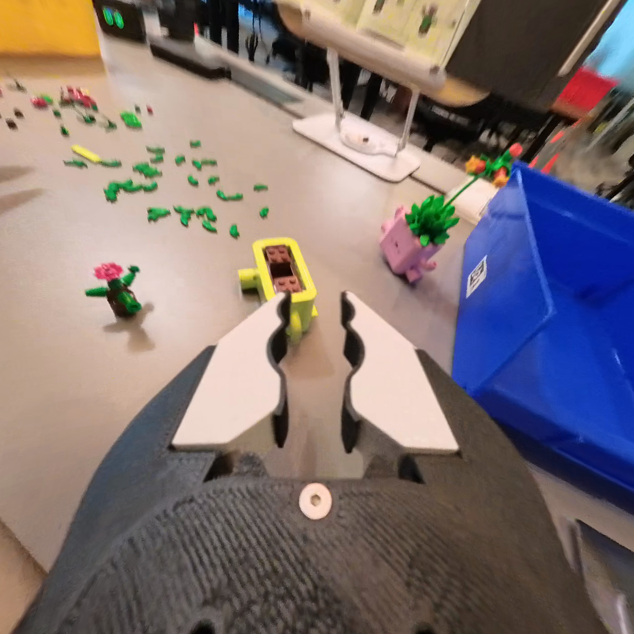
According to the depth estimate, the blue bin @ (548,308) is 5.3 in from the camera.
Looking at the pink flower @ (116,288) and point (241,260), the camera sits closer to the pink flower @ (116,288).
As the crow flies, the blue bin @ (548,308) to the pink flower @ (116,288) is 9.9 in.
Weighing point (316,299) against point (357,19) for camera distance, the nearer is point (316,299).
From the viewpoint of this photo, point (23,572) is 4.4 in away.
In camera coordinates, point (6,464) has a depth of 5.0 in.
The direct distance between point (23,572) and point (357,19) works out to 22.7 in.
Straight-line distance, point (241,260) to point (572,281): 16.7 in.
